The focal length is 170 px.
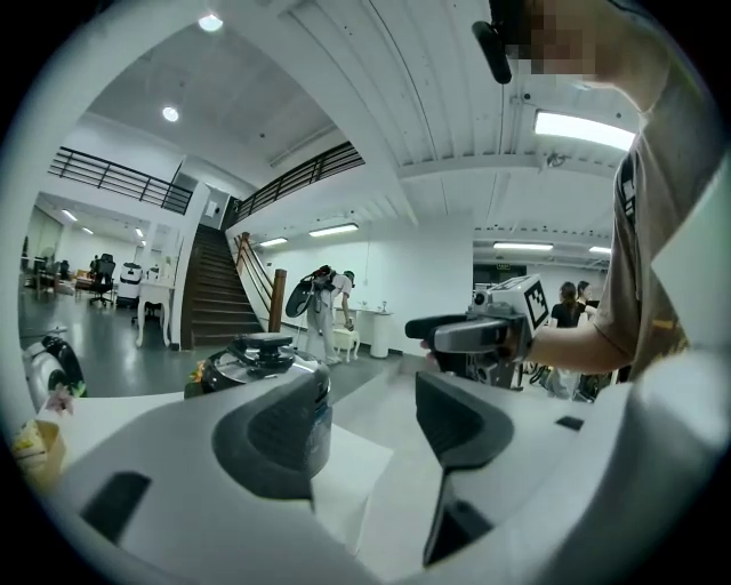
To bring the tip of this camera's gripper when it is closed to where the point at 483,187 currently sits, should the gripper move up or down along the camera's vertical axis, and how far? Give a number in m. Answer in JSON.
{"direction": "up", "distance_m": 1.507}

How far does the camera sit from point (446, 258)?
2.76 meters

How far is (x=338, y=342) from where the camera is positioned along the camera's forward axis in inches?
113.39

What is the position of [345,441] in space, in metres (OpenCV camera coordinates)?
(-0.055, 0.401, 0.368)

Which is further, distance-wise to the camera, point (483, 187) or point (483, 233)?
point (483, 233)

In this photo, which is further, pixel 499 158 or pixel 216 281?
pixel 216 281

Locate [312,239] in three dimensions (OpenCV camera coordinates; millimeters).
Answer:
(-1404, -1346, 4283)

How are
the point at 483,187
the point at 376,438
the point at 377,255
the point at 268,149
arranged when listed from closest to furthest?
the point at 376,438
the point at 483,187
the point at 377,255
the point at 268,149

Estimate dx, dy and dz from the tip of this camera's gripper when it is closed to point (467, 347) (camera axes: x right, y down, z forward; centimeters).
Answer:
(9.6, 0.5, 4.6)

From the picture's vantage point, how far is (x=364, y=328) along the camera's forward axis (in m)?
3.15

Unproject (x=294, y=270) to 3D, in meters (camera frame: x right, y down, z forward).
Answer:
(-1.957, -0.559, 4.452)

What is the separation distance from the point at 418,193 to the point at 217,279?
4.16 meters

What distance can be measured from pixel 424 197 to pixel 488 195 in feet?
3.24

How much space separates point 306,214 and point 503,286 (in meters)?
3.58

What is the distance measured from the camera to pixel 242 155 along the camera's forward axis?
4326mm

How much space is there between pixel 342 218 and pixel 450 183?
223.8cm

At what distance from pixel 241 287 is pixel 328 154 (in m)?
3.31

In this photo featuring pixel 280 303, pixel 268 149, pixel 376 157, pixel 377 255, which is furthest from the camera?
pixel 268 149

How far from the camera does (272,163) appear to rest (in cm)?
525.3

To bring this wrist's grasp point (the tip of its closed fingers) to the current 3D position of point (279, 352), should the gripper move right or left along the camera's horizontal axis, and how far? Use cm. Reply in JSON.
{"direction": "left", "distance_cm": 17.8}

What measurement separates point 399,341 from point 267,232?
178.81 inches

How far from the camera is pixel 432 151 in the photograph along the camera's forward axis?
1.55 m

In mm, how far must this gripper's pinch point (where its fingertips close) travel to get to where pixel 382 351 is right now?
2765

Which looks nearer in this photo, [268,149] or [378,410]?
[378,410]

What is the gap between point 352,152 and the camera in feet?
8.20

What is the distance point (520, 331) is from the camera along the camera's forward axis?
159mm

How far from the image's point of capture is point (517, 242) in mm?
2451
